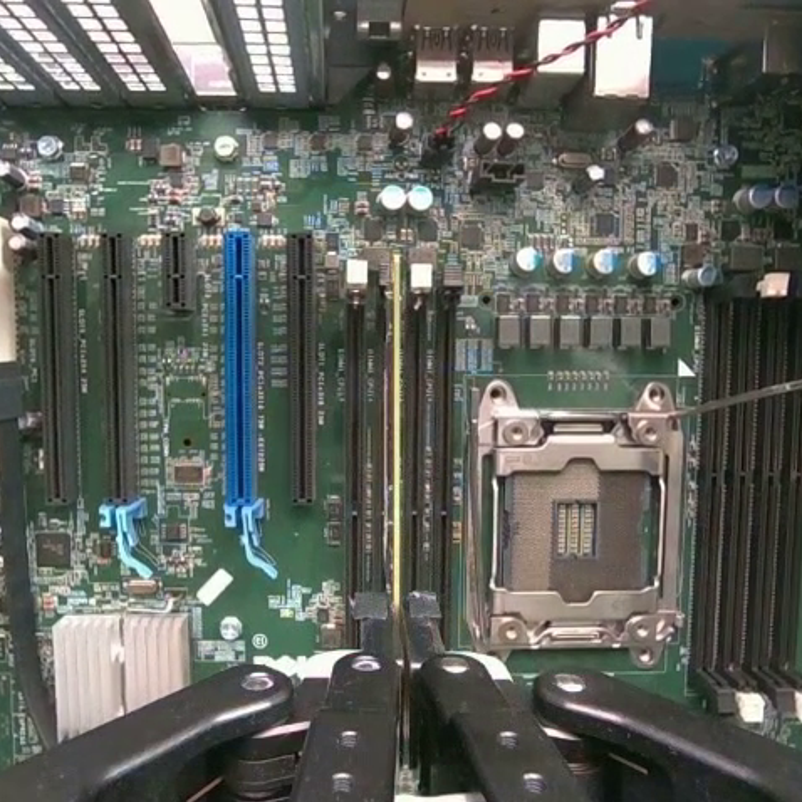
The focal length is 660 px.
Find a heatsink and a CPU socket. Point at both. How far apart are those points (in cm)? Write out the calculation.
Heatsink: pixel (118, 661), depth ≈ 22.7 cm
CPU socket: pixel (572, 490), depth ≈ 23.1 cm
Gap across the image ≈ 16.8 cm
Depth gap = 23.1 − 22.7 = 0.4 cm
Distance = √(gap across the image² + depth gap²) = √(16.8² + 0.4²) = 16.8 cm
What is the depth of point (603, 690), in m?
0.099
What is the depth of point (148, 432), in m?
0.229
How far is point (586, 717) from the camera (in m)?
0.093
